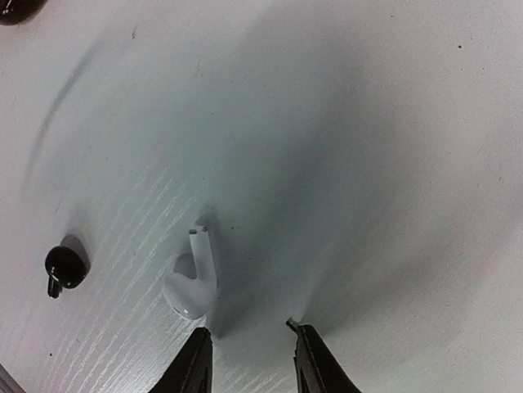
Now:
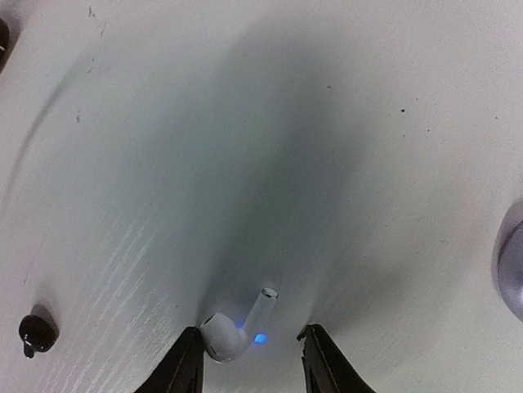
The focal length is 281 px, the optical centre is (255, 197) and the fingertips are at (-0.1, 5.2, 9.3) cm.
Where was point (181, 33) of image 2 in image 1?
out of view
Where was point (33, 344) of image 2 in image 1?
[60, 279]
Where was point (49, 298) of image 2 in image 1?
[83, 228]
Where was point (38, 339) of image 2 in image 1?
[66, 273]
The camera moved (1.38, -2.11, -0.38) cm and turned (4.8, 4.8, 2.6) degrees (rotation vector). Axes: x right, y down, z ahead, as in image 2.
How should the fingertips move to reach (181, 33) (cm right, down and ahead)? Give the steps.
Match in image 1: out of view, so can't triangulate
Estimated depth ~ 9.5 cm
Right of the camera ~ -2.9 cm
Down from the camera ~ -6.4 cm
Offset = (right, down, depth) - fingertips = (-2.9, -6.4, 9.5) - (-0.1, 5.2, 9.3) = (-2.8, -11.6, 0.2) cm
If I closed now, would that point be between the fingertips? no
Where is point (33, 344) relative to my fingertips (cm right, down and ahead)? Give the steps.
Match in image 1: (60, 279)
Lens distortion: too large to triangulate
Estimated depth ~ 8.5 cm
Right of the camera ~ -9.8 cm
Down from the camera ~ 6.5 cm
Offset = (right, down, depth) - fingertips = (-9.8, 6.5, 8.5) - (-0.1, 5.2, 9.3) = (-9.7, 1.3, -0.8) cm
If I closed now, would that point be between the fingertips? no
